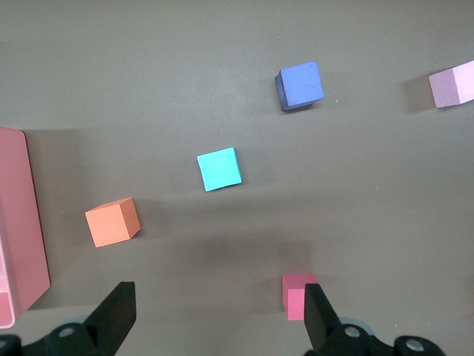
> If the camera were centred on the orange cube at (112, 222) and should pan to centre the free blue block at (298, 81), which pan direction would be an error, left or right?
left
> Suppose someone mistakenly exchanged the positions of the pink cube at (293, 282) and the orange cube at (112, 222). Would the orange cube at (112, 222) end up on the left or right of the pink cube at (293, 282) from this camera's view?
right
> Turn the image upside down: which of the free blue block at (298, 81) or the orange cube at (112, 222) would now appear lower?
the free blue block
